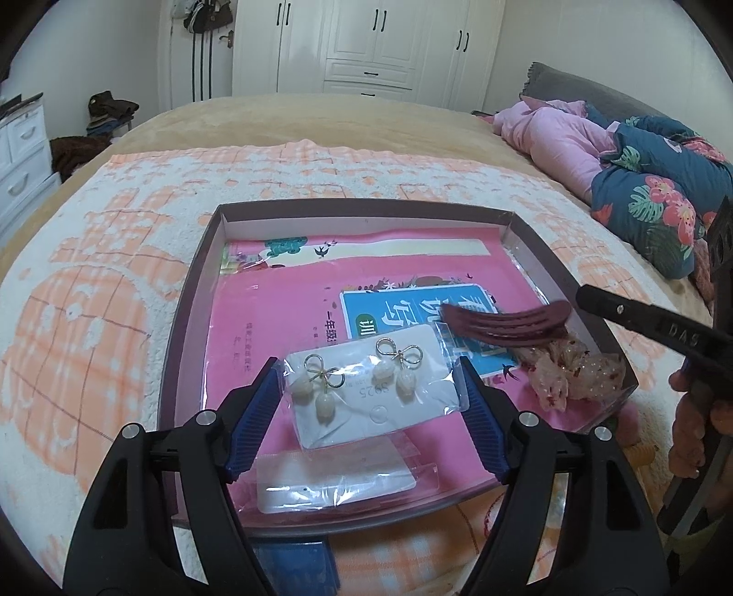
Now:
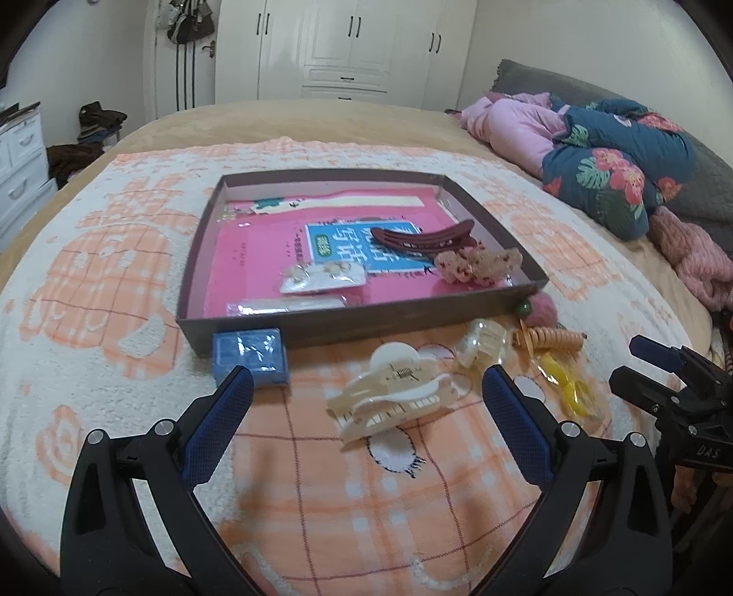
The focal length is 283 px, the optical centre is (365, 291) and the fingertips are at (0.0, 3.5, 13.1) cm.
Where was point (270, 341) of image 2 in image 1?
[312, 560]
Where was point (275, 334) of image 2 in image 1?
[318, 548]
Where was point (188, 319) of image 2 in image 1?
[183, 522]
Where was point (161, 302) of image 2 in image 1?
[139, 420]
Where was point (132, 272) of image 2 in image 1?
[100, 360]
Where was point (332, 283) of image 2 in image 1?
[392, 426]
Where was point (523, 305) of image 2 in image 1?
[610, 419]
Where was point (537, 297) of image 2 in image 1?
[625, 406]
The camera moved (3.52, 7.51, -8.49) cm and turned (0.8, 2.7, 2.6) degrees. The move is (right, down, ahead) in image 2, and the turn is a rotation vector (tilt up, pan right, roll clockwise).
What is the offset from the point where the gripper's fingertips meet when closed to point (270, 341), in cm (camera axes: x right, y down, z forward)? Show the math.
In image 1: (312, 560)
Lens distortion: too large to triangulate
Estimated depth ≈ 15.1 cm
Right of the camera ≈ -5.4 cm
Down from the camera ≈ 2.8 cm
Offset = (right, down, depth) - fingertips = (-5.4, 2.8, 15.1) - (0.0, 3.5, 13.1) = (-5.4, -0.7, 2.0) cm
If I closed now, would that point be between the fingertips? no
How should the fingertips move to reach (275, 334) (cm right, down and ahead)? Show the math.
In image 1: (318, 548)
Lens distortion: too large to triangulate
Estimated depth ≈ 15.4 cm
Right of the camera ≈ -5.2 cm
Down from the camera ≈ 2.4 cm
Offset = (right, down, depth) - fingertips = (-5.2, 2.4, 15.4) - (0.0, 3.5, 13.1) = (-5.2, -1.1, 2.3) cm
If I closed now, would that point be between the fingertips? no
